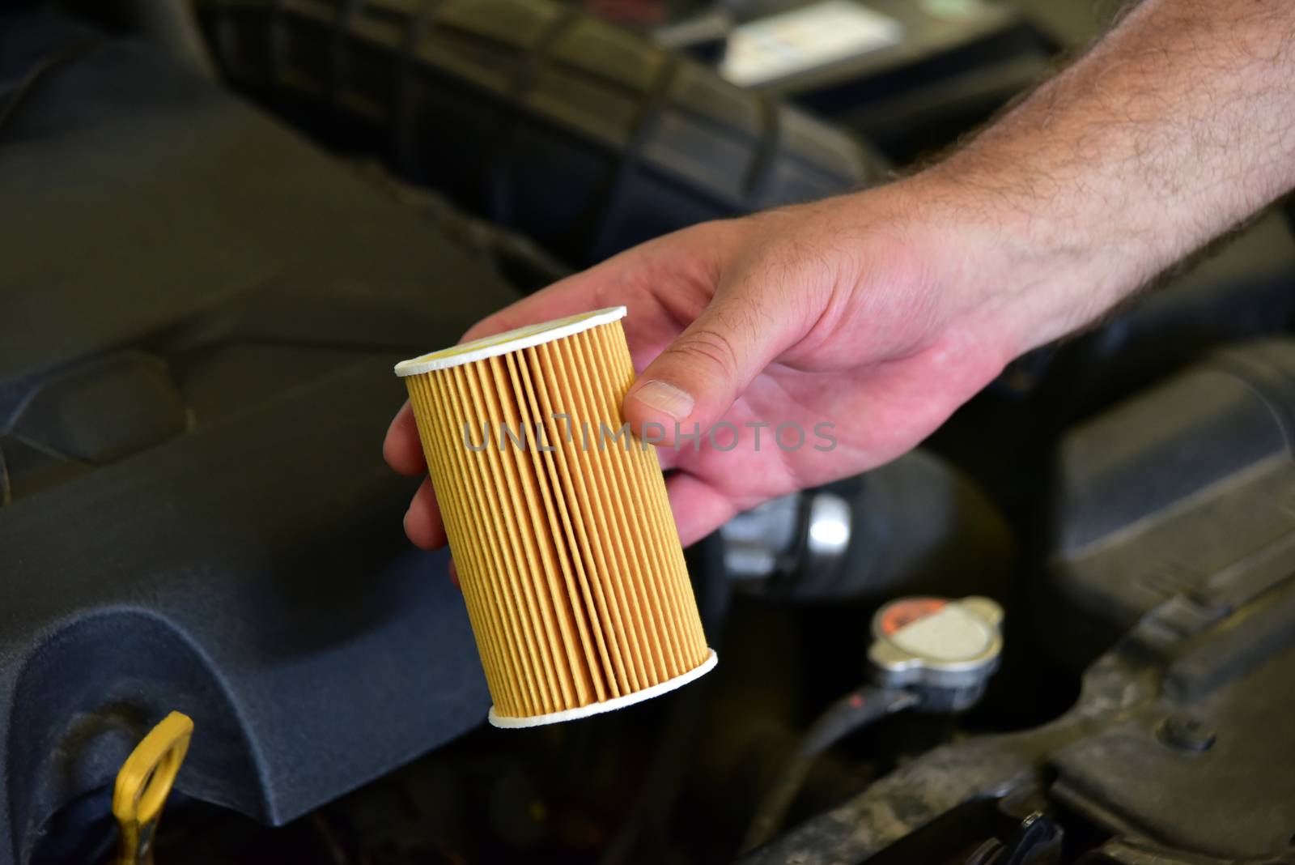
(1) Checking: how far is the surface at (709, 565) from my camera right now? Tell me briefly.
Solution: About 22.7 inches from the camera.
(2) The yellow filter element and the surface at (183, 147): which is further from the camera? Answer in a sentence.
Solution: The surface at (183, 147) is more distant.
(3) depth of the surface at (726, 444)
Tell me briefly.
Solution: 23.6 inches or so.
